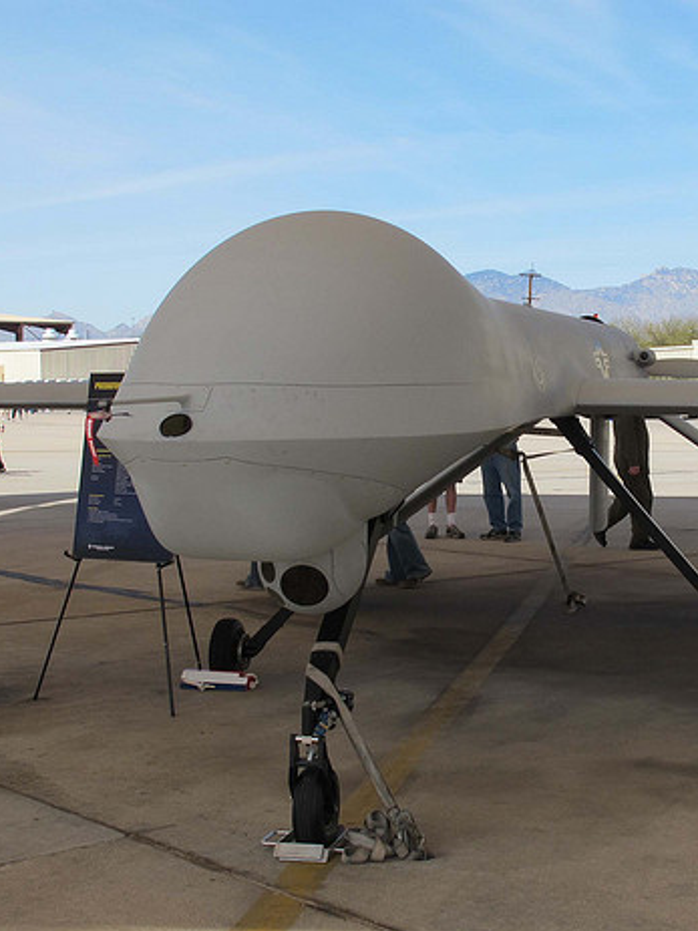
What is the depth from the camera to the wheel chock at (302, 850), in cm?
476.2
